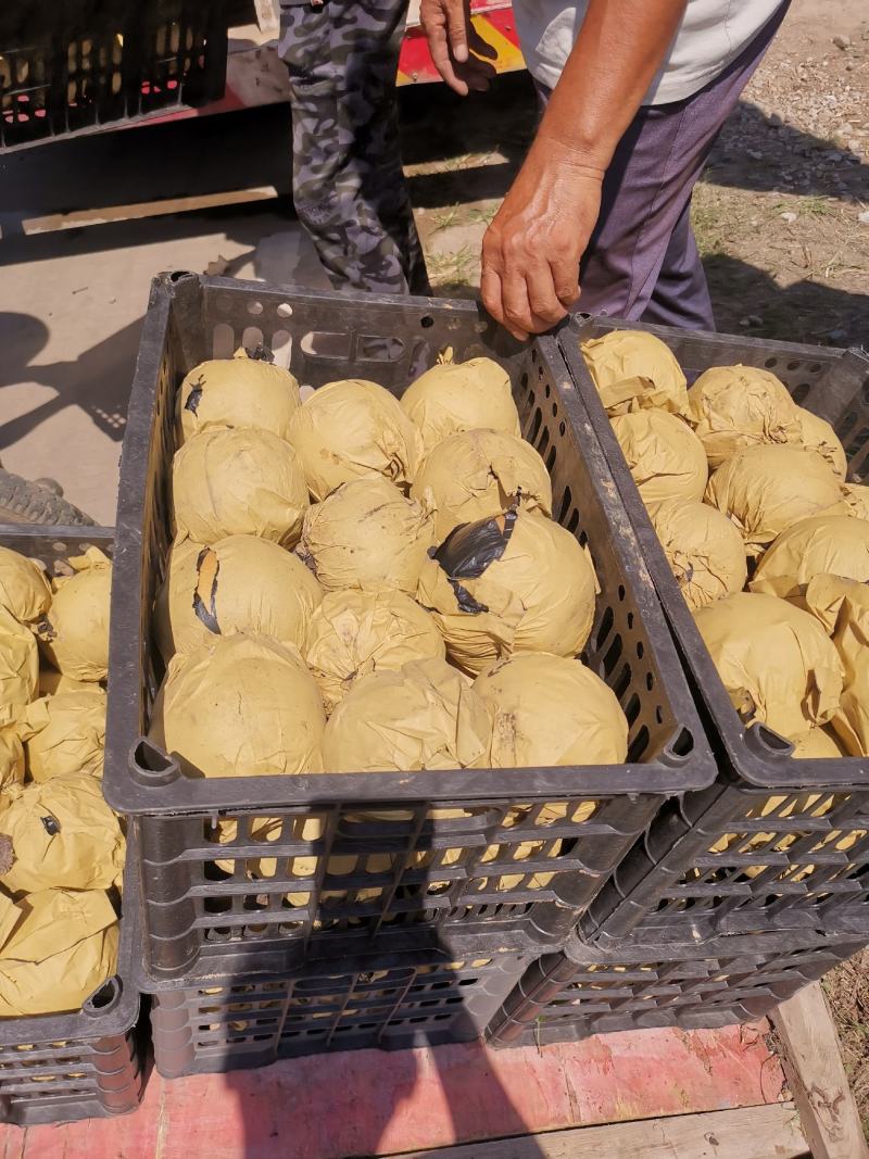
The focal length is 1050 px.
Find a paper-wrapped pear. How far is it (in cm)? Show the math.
Location: (509, 590)
Endpoints: (417, 597), (595, 581)
Size in pixels = sqrt((595 - 417)^2 + (597 - 581)^2) = 179 px
Actual size ≈ 11.5 cm
Depth = focal length * actual size / size in pixels = 1050 * 11.5 / 179 = 67.5 cm
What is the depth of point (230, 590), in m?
0.656
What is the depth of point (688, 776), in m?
0.563
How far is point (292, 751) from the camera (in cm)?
60.2
